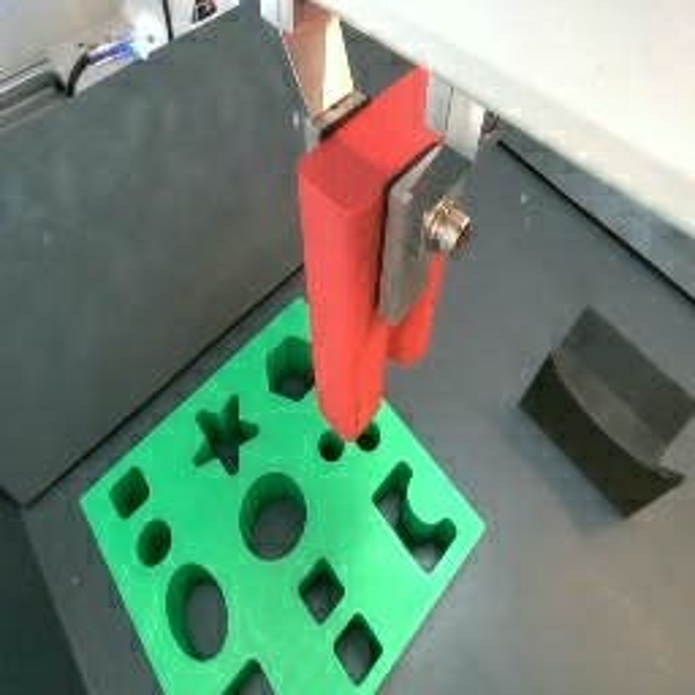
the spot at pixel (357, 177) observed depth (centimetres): 12
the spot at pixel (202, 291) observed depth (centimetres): 44
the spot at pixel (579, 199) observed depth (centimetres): 55
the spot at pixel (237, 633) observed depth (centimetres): 30
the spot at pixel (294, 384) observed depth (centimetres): 44
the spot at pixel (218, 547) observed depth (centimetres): 33
